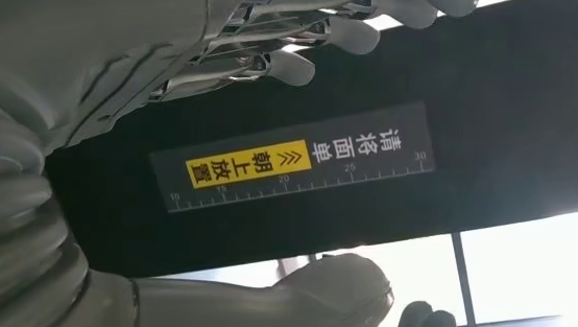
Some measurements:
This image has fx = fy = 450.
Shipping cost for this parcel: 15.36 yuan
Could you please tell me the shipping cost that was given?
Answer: 15.36 yuan
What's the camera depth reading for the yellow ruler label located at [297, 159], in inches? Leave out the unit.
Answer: 11.9
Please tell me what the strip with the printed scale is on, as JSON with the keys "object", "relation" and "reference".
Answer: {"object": "strip with printed scale", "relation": "on", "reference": "black surface"}
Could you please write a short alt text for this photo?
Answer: A grey robotic hand is held around a dark surface bearing a ruler label with Chinese text.
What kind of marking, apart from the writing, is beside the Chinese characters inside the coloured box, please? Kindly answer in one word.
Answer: Chevrons
